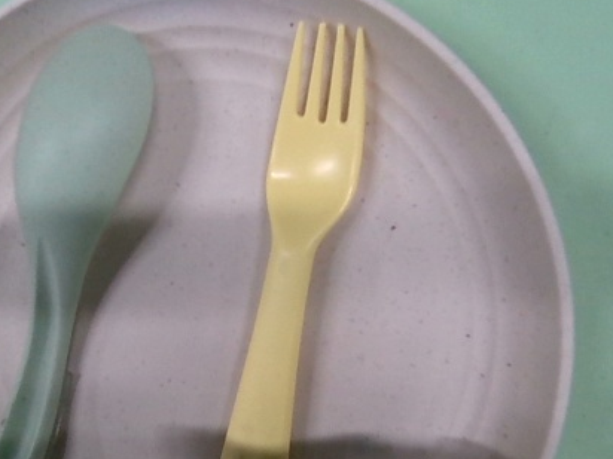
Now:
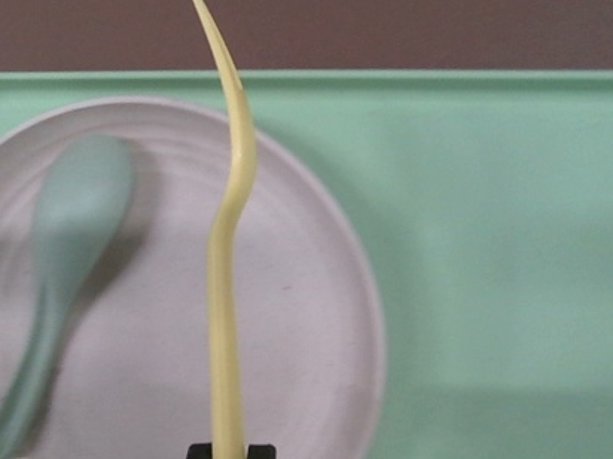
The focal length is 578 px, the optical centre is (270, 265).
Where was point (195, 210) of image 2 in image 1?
[249, 130]
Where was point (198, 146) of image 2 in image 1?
[247, 30]
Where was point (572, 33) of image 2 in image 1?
out of view
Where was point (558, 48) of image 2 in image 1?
out of view
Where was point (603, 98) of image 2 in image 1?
out of view
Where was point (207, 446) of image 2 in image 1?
on the gripper
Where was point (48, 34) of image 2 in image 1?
out of view
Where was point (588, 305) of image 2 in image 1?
out of view
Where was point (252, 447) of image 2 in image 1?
on the gripper
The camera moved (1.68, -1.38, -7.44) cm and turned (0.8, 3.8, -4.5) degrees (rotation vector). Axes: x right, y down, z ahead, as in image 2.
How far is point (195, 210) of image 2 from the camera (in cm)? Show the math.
Same point in image 1: (249, 130)
Lens distortion: small
Corrected for the turn = (249, 130) rotated by (-0.8, -3.8, 4.5) degrees = (221, 135)
Parallax in y = 135 - 210 = -75 px
Pixels from centre = 135 - 265 = -130 px
Depth = (focal length * move down - pixels from centre * move ahead) / parallax = (578 * (-1.38) - (-130) * (-7.44)) / (-75) = (-797.64 - 967.2) / (-75) = -1764.84 / (-75) = 23.5 cm
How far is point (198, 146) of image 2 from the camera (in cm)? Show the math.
Same point in image 1: (247, 30)
Lens distortion: small
Corrected for the turn = (247, 30) rotated by (-0.8, -3.8, 4.5) degrees = (227, 36)
Parallax in y = 36 - 146 = -110 px
Pixels from centre = 36 - 265 = -229 px
Depth = (focal length * move down - pixels from centre * move ahead) / parallax = (578 * (-1.38) - (-229) * (-7.44)) / (-110) = (-797.64 - 1703.76) / (-110) = -2501.4 / (-110) = 22.7 cm
